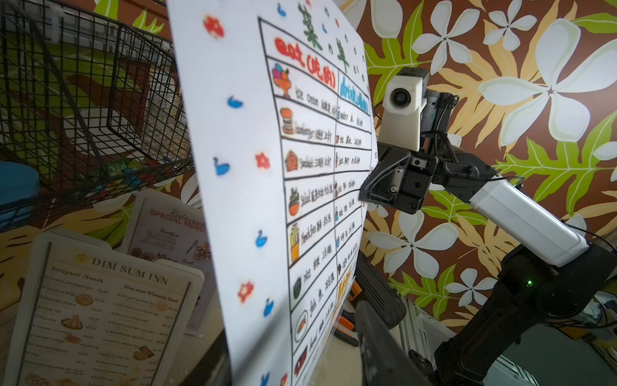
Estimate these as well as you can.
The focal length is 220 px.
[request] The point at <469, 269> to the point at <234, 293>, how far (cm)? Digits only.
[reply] 87.3
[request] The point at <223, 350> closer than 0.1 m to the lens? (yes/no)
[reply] yes
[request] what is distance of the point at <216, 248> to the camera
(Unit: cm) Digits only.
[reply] 5.5
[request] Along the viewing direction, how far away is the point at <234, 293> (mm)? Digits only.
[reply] 62
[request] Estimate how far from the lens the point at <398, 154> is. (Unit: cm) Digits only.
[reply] 24.5
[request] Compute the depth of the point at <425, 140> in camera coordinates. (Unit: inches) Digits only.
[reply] 12.4
